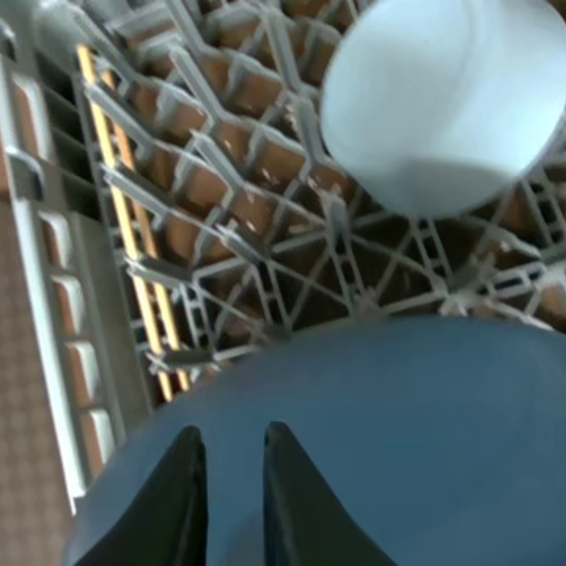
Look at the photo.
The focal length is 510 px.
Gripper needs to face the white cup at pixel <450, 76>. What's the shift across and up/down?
Translate 3.7 inches right and 2.4 inches up.
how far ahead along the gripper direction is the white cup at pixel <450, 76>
6.2 inches or so.
